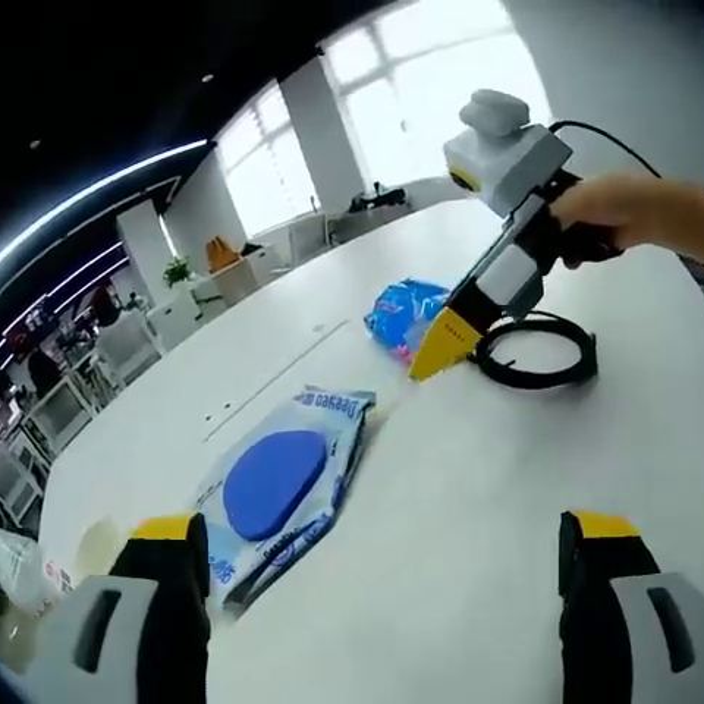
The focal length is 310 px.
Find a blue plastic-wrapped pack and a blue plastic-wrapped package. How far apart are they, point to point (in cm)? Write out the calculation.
Blue plastic-wrapped pack: pixel (270, 497), depth ≈ 22.6 cm
Blue plastic-wrapped package: pixel (407, 307), depth ≈ 36.0 cm
Difference across the image ≈ 21.4 cm
Depth difference = 36.0 - 22.6 = 13.4 cm
Distance = √(difference across the image² + depth difference²) = √(21.4² + 13.4²) = 25.2 cm
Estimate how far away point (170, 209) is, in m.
4.32
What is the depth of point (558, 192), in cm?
15.1
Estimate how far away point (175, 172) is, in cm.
332.2
